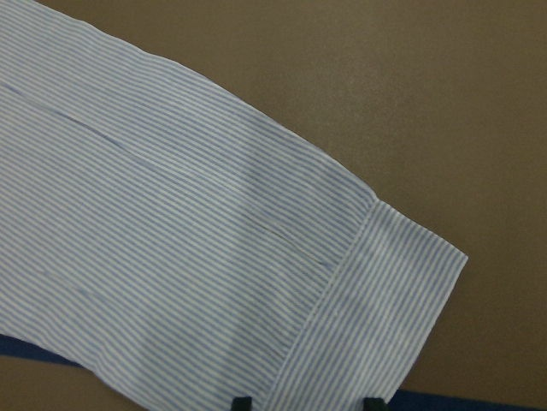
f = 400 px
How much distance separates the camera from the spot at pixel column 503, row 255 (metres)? 0.164m
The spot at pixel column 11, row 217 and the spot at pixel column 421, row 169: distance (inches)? 7.6in
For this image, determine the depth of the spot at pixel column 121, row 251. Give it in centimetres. 18.0cm
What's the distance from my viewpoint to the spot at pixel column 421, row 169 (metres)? 0.178m
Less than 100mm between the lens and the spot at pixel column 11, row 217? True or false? False
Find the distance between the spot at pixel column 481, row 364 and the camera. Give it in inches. 6.0in
